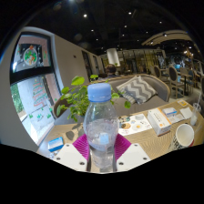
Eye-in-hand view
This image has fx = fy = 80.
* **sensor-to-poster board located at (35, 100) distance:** 90.6 centimeters
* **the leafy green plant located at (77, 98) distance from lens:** 36.2 centimeters
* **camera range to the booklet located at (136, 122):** 40.4 centimeters
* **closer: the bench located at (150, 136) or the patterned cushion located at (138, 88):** the bench
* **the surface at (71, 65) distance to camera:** 204.0 centimeters
